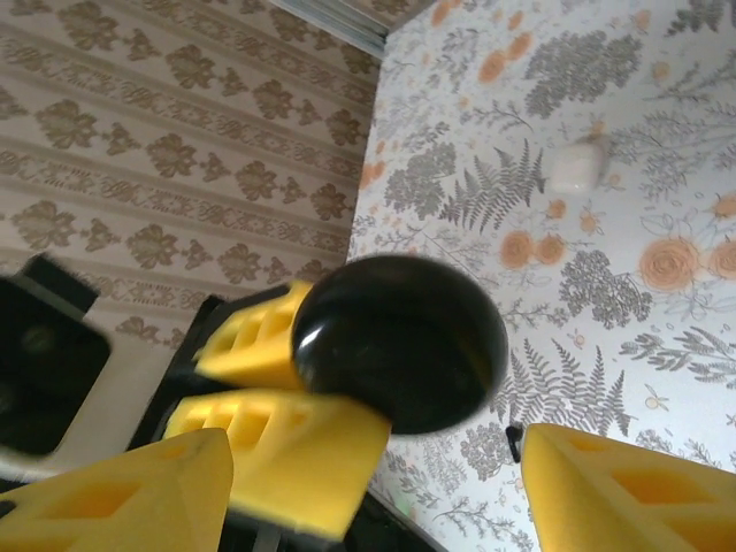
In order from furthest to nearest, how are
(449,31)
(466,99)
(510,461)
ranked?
(449,31), (466,99), (510,461)

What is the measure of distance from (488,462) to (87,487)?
1.424ft

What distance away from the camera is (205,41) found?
69.6 centimetres

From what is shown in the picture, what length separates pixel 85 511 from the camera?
7.0 cm

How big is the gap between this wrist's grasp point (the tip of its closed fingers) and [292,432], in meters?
0.019

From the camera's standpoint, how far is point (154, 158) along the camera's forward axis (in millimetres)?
669

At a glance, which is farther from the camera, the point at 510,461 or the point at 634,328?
the point at 510,461

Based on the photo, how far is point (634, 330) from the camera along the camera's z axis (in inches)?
13.73

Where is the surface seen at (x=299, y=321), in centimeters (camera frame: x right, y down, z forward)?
(-1.6, 1.0, 9.7)

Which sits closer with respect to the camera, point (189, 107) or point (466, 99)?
point (466, 99)

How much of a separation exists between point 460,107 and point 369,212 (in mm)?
222

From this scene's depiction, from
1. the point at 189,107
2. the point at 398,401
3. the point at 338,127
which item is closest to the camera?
the point at 398,401

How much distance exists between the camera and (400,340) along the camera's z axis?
0.088 metres

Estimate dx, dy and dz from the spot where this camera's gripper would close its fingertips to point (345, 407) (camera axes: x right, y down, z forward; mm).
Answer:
(-7, -6, 6)

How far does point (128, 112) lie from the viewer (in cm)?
64.7

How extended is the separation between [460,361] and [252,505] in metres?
0.055

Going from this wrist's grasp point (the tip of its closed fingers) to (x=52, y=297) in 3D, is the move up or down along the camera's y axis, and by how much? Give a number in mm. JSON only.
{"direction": "up", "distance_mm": 29}

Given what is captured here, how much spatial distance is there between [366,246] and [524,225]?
0.306 metres

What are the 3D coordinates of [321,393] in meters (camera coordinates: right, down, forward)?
(-0.011, 0.027, 0.102)

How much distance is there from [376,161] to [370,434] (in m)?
0.675

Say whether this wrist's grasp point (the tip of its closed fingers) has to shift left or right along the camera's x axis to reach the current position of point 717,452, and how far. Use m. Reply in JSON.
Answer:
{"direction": "right", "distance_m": 0.226}

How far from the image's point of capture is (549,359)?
16.01 inches

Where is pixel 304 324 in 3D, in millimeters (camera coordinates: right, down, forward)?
(-14, 10, 95)

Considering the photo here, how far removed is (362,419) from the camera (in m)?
0.100

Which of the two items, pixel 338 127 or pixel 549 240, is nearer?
pixel 549 240

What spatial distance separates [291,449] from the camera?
0.097 m

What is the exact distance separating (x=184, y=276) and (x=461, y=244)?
436 mm
